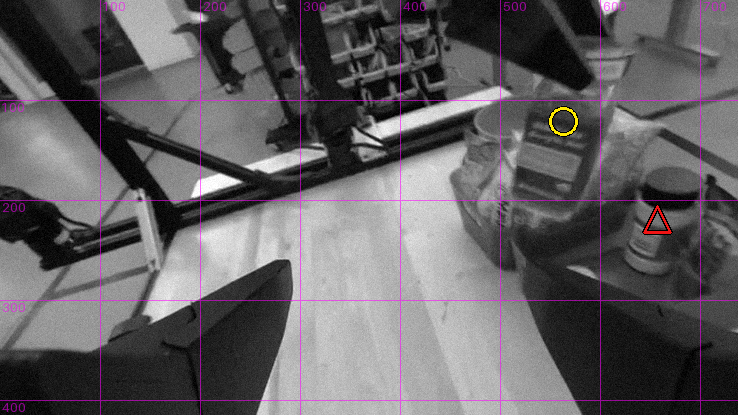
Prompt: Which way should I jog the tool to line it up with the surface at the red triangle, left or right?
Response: right

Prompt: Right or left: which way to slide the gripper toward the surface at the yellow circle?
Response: right

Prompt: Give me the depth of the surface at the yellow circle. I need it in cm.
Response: 21.5 cm

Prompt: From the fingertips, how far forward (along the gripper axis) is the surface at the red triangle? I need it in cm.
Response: 23.8 cm

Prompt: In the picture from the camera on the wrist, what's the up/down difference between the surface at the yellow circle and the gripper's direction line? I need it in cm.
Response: up by 2.8 cm

